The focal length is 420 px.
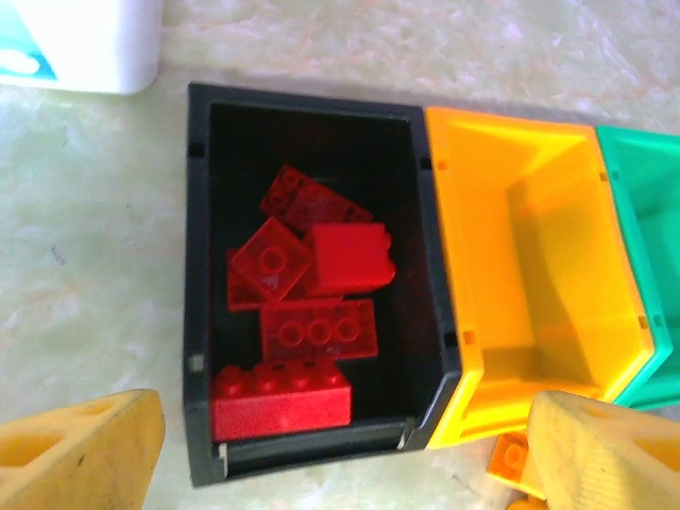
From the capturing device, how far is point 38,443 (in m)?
0.072

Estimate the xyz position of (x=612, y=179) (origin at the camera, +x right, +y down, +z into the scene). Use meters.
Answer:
(0.167, -0.046, 0.253)

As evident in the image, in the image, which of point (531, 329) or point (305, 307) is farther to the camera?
point (531, 329)

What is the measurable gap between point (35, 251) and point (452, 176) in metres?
0.225

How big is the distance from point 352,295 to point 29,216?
18.5cm

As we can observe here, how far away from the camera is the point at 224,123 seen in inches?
8.01

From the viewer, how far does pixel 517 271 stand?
307 mm

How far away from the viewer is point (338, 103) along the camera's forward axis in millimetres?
209

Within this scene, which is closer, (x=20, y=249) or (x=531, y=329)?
(x=20, y=249)

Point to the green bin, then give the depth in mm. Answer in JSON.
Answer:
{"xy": [639, 234], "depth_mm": 246}

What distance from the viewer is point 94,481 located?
0.071 meters

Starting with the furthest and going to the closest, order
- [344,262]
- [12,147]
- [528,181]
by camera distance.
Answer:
[528,181], [12,147], [344,262]

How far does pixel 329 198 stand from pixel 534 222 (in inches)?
5.91

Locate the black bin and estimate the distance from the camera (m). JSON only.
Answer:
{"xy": [197, 266], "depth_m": 0.169}

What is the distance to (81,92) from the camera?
0.250m

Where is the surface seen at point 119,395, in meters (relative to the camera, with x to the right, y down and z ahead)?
(-0.046, 0.029, 0.087)

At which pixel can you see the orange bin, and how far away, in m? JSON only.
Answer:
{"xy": [531, 266], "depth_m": 0.297}

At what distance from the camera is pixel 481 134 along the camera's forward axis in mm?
239

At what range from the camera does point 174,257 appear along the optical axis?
243 mm

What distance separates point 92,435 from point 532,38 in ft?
1.465
